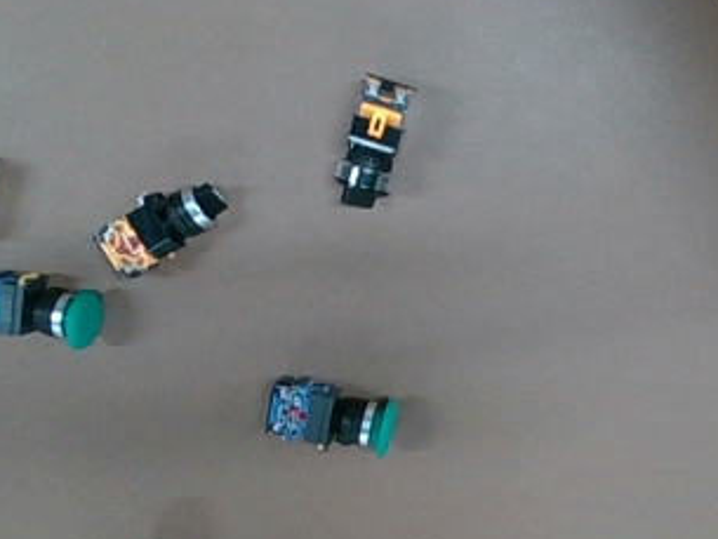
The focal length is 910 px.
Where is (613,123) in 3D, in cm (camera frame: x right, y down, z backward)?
(15.5, -8.8, -54.7)

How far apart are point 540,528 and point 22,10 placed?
45.7cm

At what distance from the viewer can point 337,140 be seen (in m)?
0.57

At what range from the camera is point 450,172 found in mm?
565

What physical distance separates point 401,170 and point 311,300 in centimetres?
9.9

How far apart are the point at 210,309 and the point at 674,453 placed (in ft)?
1.03

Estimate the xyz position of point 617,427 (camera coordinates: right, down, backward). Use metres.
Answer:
(0.169, 0.103, -0.574)

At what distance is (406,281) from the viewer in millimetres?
578

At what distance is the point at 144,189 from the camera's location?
1.938ft

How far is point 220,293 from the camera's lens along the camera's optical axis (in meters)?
0.59

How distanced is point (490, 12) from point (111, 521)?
1.355 ft

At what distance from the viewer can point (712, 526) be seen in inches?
22.64

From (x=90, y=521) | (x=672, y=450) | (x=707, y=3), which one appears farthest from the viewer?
(x=90, y=521)

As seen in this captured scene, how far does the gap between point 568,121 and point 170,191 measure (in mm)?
249

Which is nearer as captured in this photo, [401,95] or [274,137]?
[401,95]

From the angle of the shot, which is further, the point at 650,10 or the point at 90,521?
the point at 90,521

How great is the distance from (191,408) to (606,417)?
27.1cm

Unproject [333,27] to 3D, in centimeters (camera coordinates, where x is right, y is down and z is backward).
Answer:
(-1.4, -14.3, -56.1)

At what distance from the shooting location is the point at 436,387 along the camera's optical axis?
58.5cm

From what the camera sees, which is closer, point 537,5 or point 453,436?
point 537,5

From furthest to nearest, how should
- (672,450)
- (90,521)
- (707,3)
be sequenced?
1. (90,521)
2. (672,450)
3. (707,3)

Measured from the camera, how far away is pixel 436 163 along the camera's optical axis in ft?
1.85

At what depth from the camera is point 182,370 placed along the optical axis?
1.985 feet
